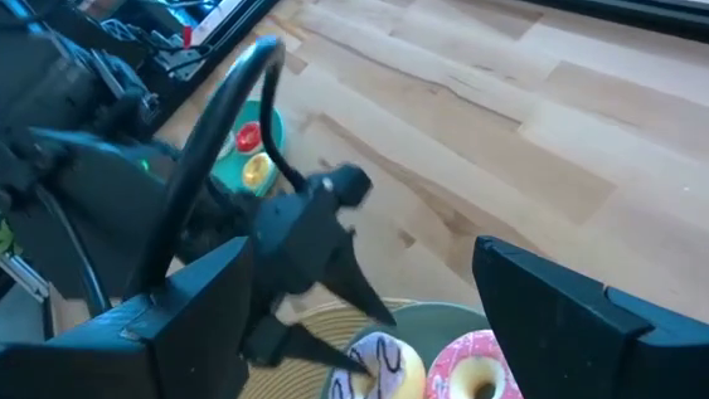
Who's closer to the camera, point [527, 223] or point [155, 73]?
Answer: The closer one is point [527, 223].
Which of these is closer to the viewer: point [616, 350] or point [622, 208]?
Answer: Point [616, 350] is in front.
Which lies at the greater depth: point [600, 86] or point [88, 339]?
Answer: The more distant is point [600, 86].
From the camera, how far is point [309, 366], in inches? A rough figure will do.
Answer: 14 inches.
